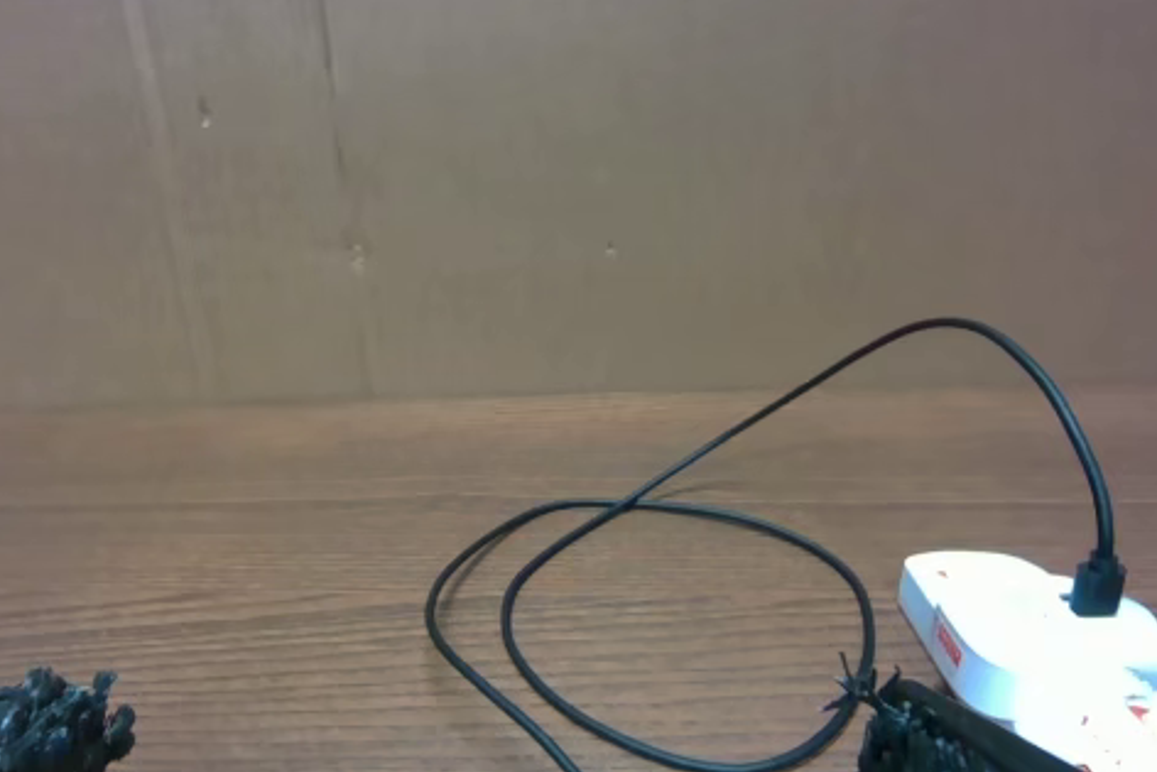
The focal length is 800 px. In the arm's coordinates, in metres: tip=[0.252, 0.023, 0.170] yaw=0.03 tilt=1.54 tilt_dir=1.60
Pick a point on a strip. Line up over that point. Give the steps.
Strip: at (1023, 633)
Where the gripper would land: below the picture
Error right in the picture ≈ 0.192 m
Error up in the picture ≈ 0.164 m
Picture right, in the arm's axes = (cos(yaw), sin(yaw)) = (cos(0.03), sin(0.03)) = (1.000, 0.030)
Picture up, in the arm's axes = (-sin(yaw), cos(yaw)) = (-0.030, 1.000)
Move = error right × picture right + error up × picture up = 0.192 × (1.000, 0.030) + 0.164 × (-0.030, 1.000) = (0.187, 0.170) m
New position = tip + move = (0.252, 0.023) + (0.187, 0.170) = (0.439, 0.193) m
Length of the move = √(0.187² + 0.170²) = 0.253 m
Lined up before moving (within 0.02 m)? 0.253 ≥ 0.02, so no
